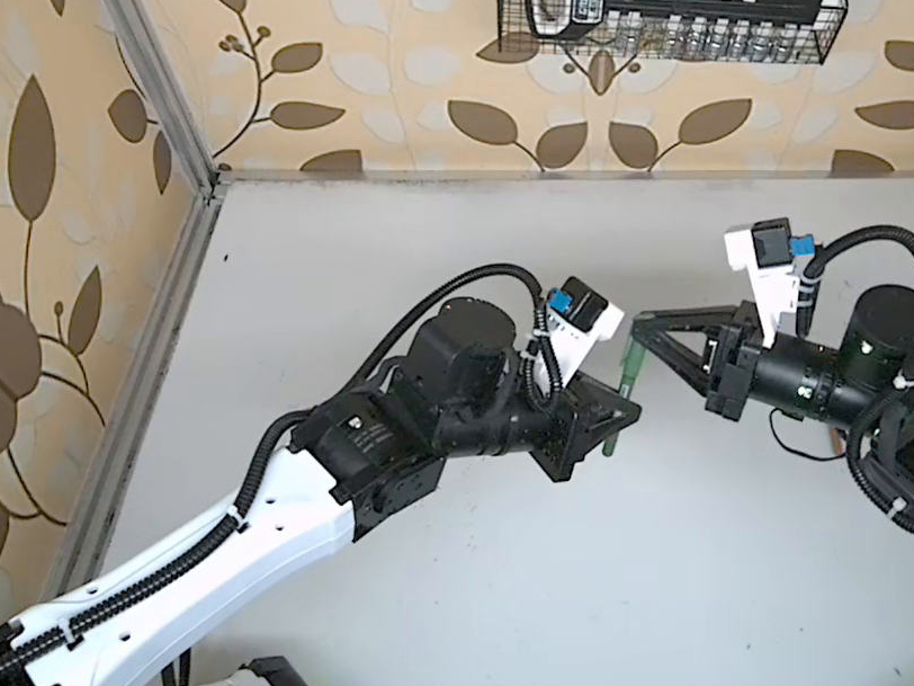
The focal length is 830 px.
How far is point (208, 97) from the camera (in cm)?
116.3
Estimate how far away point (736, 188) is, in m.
1.211
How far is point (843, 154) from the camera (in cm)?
122.6
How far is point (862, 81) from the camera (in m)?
1.130
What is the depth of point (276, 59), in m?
1.106
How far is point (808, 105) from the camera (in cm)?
116.4
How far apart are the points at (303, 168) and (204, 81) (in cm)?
18.7
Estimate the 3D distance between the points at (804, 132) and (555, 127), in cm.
35.9
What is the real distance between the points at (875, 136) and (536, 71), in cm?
50.1
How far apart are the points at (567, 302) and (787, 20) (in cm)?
45.6
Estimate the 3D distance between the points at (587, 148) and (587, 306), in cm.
63.8
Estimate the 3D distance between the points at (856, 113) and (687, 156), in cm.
24.2
